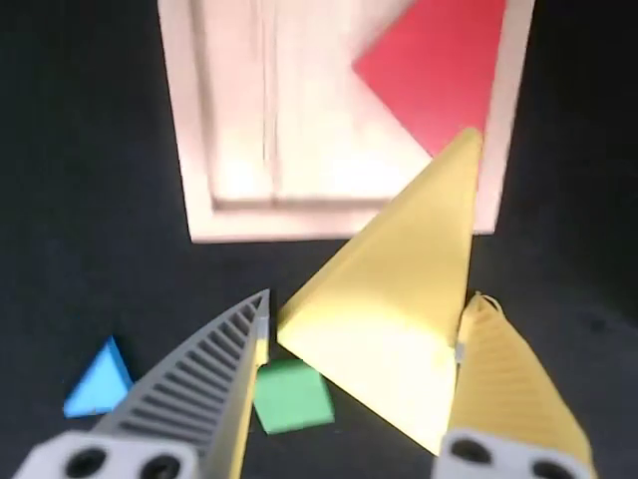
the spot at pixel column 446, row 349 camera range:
11.4 cm
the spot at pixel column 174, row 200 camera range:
18.1 cm
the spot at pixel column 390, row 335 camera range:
11.2 cm
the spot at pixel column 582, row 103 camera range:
16.8 cm
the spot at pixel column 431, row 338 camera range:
11.3 cm
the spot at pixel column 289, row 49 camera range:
15.6 cm
